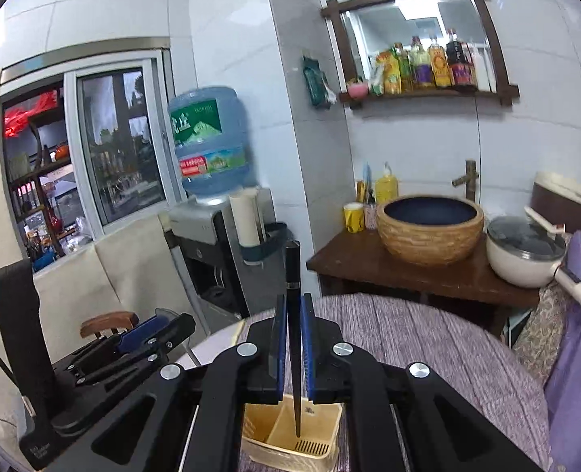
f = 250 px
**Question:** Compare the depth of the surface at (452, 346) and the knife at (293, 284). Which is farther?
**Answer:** The surface at (452, 346).

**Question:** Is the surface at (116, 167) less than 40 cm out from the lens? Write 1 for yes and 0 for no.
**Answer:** 0

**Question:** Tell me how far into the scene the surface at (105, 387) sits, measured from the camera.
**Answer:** 9 cm.

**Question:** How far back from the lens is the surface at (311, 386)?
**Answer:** 7 cm.

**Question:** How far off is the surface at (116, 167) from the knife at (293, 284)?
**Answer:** 102 cm.

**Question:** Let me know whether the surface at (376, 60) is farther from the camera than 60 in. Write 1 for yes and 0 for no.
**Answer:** 0

